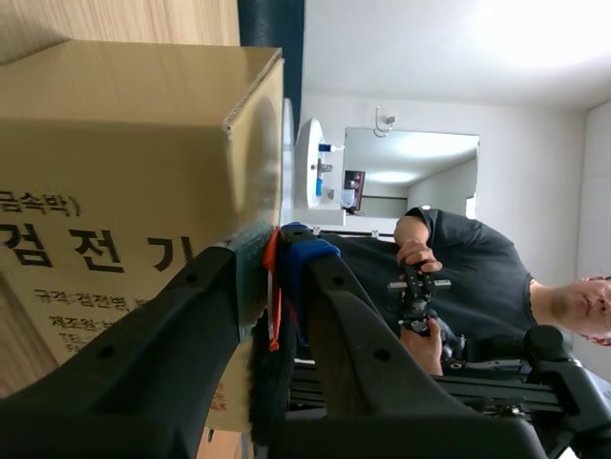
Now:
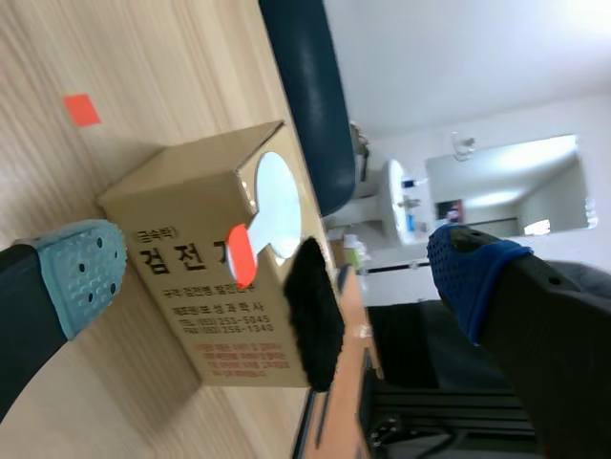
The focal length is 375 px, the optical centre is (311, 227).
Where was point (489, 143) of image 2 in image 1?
[404, 126]
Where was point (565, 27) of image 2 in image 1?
[501, 33]
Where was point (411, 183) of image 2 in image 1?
[328, 147]
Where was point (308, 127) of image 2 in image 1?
hidden
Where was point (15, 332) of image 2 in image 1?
on the gripper
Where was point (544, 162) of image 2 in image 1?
[448, 155]
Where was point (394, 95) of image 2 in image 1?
[332, 52]
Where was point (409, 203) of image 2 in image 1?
[321, 167]
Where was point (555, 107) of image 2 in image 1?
[469, 107]
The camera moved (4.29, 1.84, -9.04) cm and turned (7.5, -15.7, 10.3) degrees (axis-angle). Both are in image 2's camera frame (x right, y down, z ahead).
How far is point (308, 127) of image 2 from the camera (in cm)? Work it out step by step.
Same point in image 1: hidden, so can't triangulate
Depth ≈ 63.2 cm
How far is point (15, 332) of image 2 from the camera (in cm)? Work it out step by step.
Same point in image 1: it moves with the camera, so can't triangulate
Depth ≈ 7.9 cm
